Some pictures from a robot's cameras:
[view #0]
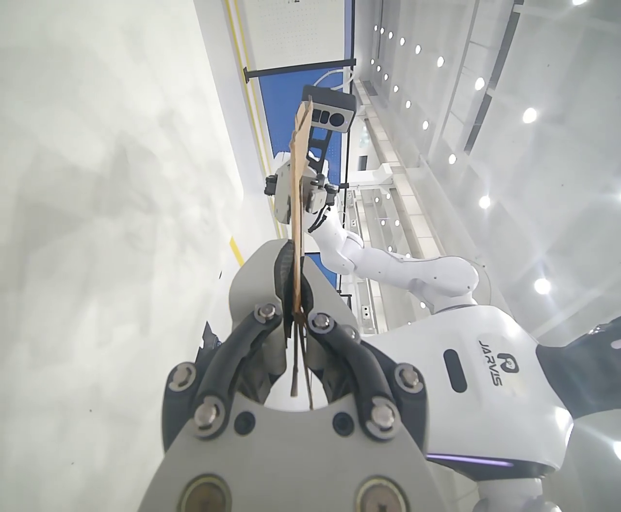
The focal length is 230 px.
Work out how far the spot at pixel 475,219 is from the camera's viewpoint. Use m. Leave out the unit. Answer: 4.43
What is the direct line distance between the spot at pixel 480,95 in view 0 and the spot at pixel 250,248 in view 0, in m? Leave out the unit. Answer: 4.89
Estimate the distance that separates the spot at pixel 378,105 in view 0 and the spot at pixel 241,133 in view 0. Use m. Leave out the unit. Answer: 5.88
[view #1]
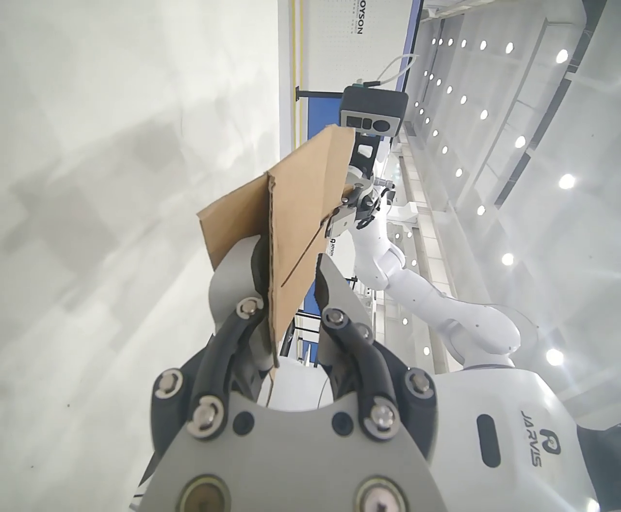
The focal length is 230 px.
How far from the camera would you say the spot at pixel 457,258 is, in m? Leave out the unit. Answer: 5.14
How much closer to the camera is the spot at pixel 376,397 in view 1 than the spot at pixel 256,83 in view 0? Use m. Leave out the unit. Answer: 2.46
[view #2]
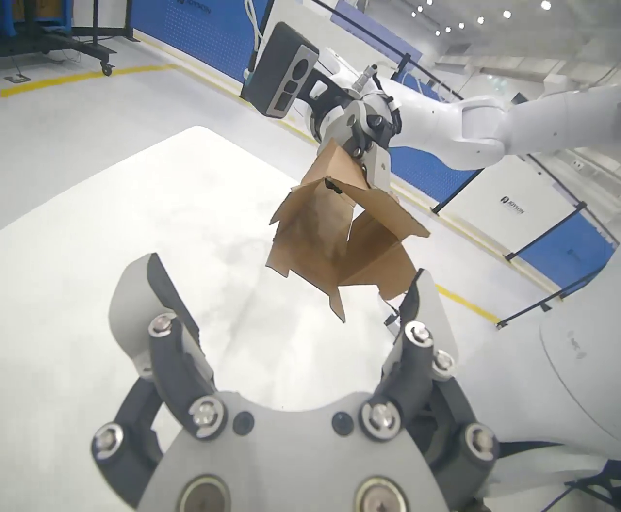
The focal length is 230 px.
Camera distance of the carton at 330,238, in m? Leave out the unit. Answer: 0.26
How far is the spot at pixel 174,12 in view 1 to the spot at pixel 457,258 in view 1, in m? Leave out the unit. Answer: 6.20
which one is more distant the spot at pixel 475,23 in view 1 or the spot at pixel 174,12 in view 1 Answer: spot at pixel 475,23 in view 1
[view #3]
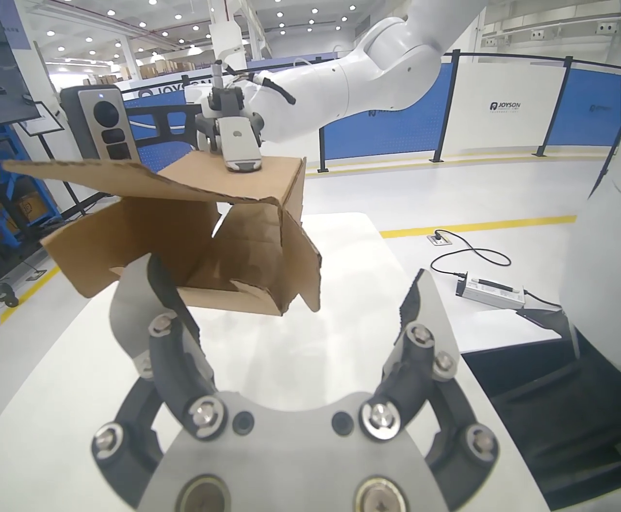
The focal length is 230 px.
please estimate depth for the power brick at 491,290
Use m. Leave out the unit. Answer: 1.06
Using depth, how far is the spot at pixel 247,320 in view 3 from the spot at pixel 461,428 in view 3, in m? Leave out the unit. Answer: 0.33
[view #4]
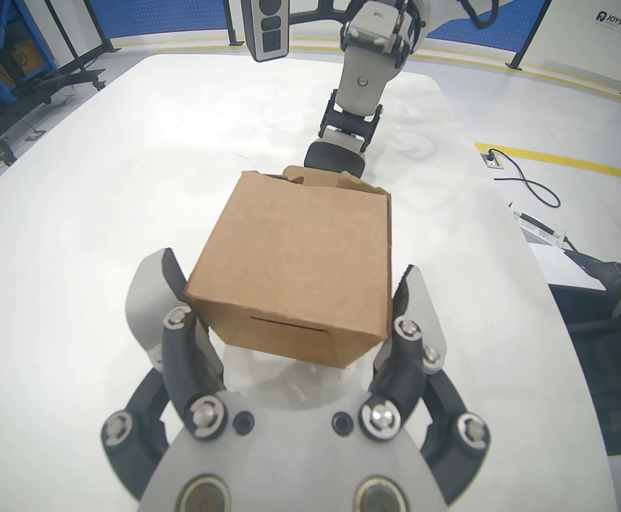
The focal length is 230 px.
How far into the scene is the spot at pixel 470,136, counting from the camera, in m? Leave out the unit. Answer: 1.38
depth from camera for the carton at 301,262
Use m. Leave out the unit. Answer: 0.10
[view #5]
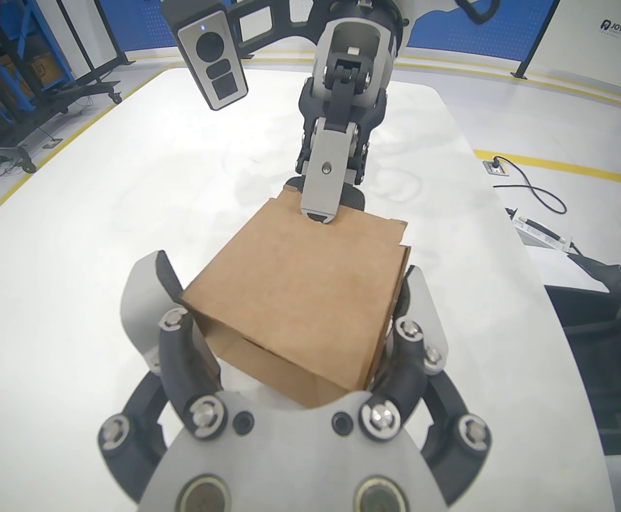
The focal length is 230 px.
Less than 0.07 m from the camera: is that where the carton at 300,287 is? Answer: no
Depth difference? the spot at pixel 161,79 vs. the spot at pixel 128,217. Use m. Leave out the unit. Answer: 0.23
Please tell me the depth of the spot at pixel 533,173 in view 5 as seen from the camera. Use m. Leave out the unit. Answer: 1.23
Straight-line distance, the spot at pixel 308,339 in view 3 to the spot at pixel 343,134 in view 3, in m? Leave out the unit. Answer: 2.99
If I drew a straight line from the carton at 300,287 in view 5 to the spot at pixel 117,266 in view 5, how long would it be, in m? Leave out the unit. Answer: 0.19
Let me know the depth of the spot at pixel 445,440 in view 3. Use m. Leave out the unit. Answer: 0.07
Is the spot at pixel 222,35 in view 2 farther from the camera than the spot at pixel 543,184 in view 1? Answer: no
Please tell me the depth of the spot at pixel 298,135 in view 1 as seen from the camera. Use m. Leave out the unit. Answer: 2.94
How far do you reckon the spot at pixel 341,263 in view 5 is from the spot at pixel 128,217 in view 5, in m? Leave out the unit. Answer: 0.24
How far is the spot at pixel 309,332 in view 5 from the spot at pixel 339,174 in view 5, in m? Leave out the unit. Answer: 0.08
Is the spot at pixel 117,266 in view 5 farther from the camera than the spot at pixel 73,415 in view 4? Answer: yes
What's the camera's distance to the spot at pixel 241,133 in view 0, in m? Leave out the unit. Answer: 2.37
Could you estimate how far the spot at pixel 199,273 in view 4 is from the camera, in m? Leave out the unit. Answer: 0.10
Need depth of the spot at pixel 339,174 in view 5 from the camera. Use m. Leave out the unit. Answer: 0.12
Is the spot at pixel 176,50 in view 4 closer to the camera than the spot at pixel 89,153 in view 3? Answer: no
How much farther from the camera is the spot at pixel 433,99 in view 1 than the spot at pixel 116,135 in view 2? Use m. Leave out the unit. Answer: 4.60
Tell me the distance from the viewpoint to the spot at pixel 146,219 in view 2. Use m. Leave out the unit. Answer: 0.37
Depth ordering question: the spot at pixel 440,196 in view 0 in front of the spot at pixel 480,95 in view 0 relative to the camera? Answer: no
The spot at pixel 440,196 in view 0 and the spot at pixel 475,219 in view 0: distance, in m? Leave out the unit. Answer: 1.01
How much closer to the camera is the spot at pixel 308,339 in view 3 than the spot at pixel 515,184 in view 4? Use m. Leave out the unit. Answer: 0.81
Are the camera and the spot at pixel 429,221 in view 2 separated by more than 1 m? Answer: yes
